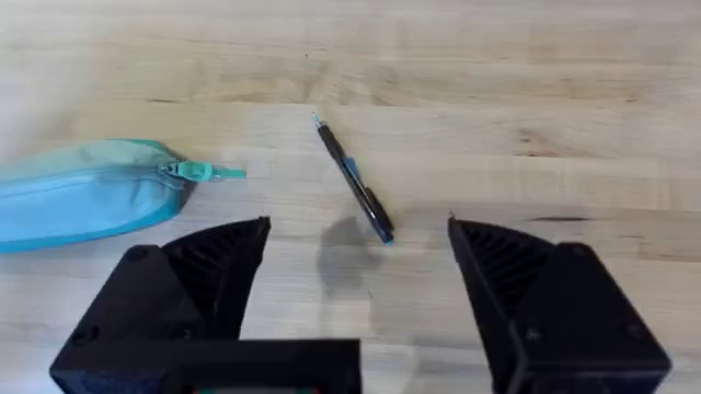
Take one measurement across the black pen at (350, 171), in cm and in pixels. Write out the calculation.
True size ≈ 14.3 cm
Edge pixels: (317, 116), (393, 242)
Apparent size = √((393 - 317)² + (242 - 116)²) = 147 px
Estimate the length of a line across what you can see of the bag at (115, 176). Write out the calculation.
True size ≈ 8.4 cm
Edge pixels: (109, 140), (126, 231)
Apparent size = √((126 - 109)² + (231 - 140)²) = 93 px
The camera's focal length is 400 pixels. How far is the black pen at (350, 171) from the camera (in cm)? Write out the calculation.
Distance from the camera = focal length × true size / apparent size = 400 × 14.3 / 147 = 38.9 cm
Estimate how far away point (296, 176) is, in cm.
39.1
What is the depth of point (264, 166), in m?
0.395
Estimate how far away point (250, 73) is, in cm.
40.6
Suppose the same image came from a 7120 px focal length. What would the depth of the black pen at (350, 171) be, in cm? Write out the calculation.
Distance from the camera = focal length × true size / apparent size = 7120 × 14.3 / 147 = 692.6 cm
